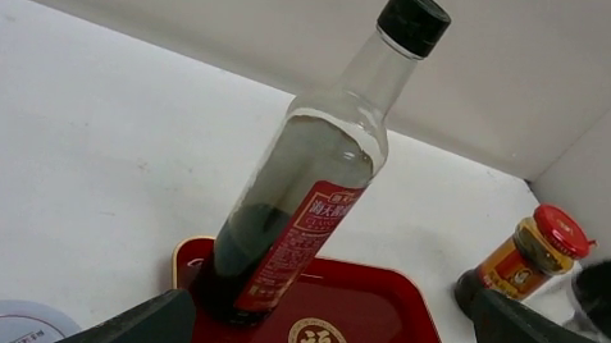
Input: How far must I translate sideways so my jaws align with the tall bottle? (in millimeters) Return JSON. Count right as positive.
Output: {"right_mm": -6}
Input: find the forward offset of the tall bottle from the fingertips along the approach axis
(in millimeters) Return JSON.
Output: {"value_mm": 127}
